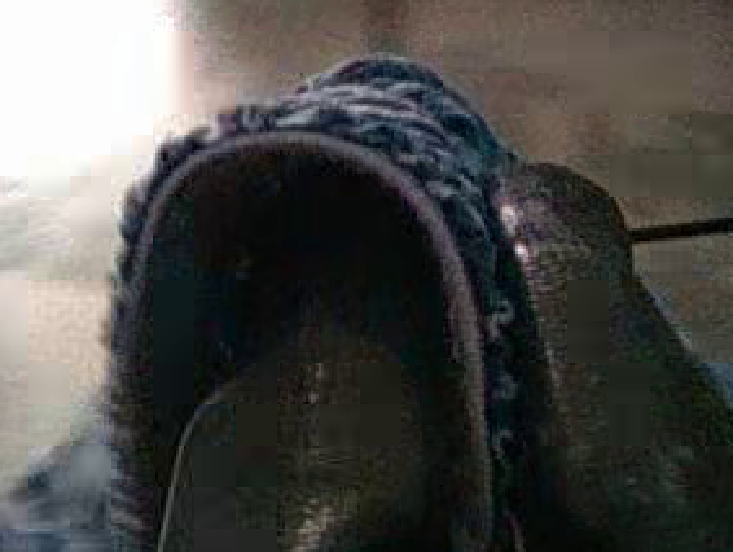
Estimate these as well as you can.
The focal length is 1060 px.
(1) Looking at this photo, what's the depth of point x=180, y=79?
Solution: Roughly 126.5 centimeters.
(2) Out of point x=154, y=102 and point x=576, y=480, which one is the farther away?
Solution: Point x=154, y=102.
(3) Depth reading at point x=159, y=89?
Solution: Roughly 124.5 centimeters.
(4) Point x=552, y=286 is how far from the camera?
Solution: Roughly 7.1 centimeters.
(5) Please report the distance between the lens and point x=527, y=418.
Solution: Roughly 6.6 centimeters.
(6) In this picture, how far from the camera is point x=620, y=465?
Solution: Roughly 6.1 centimeters.
